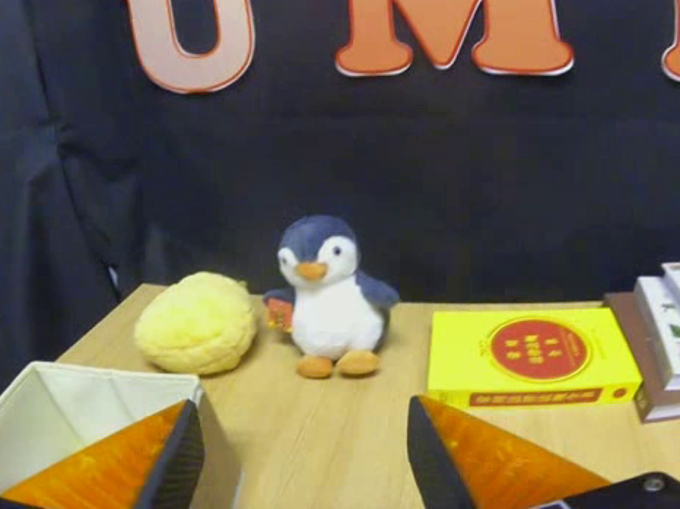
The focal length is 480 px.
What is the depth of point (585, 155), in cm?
63.6
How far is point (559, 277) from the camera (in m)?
0.726
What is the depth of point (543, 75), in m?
0.615
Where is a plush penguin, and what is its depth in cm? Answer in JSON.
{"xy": [333, 298], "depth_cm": 59.7}
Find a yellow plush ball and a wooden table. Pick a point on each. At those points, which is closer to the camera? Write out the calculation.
Yellow plush ball: pixel (196, 324), depth ≈ 59.2 cm
Wooden table: pixel (314, 486), depth ≈ 42.2 cm
Compare the depths: 42.2 < 59.2
Closer to the camera: wooden table
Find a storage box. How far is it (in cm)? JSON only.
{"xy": [63, 407], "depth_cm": 41.7}
